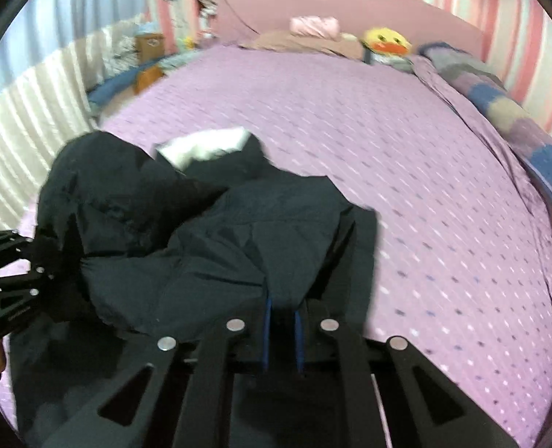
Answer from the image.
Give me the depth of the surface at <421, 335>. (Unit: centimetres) About 21.6 cm.
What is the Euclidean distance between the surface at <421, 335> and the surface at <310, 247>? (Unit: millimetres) It comes to 211 mm.
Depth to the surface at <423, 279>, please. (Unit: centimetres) It's about 26.1 cm away.
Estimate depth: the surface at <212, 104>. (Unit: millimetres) 566 mm from the camera.
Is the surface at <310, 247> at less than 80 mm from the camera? no
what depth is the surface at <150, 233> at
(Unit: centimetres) Looks like 18.3 cm.
